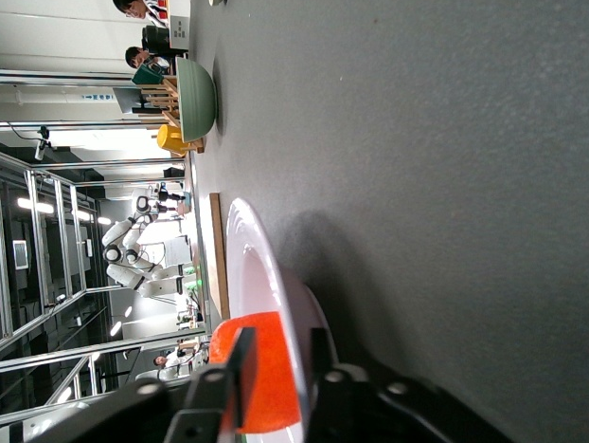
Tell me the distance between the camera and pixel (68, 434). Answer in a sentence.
I'd say 3.7 in.
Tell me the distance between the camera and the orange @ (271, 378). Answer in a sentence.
I'd say 7.2 in.
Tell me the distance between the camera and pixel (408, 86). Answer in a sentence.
I'd say 4.4 in.
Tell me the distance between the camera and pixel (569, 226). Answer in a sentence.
I'd say 2.7 in.
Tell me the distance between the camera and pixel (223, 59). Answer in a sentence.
I'd say 18.8 in.
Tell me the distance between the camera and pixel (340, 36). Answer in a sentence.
I'd say 6.1 in.
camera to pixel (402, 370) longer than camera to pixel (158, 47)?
no
